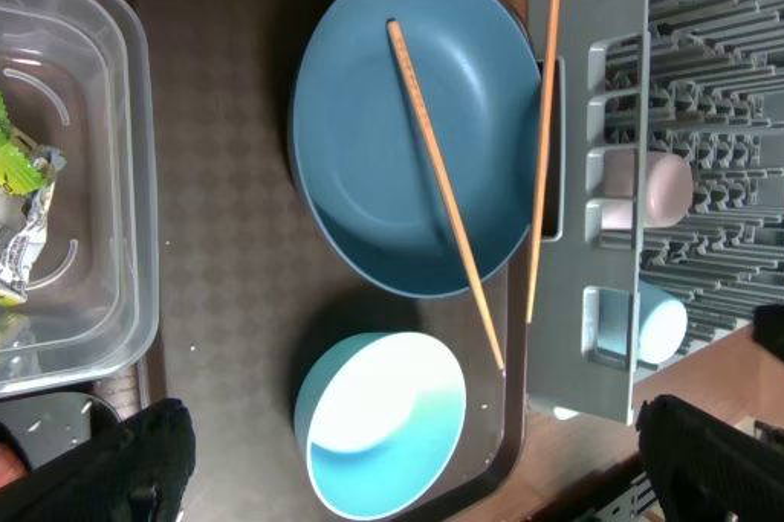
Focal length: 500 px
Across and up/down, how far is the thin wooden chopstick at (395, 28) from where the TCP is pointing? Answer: Left: 1.2 cm / up: 5.9 cm.
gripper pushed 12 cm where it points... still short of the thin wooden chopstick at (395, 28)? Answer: Yes.
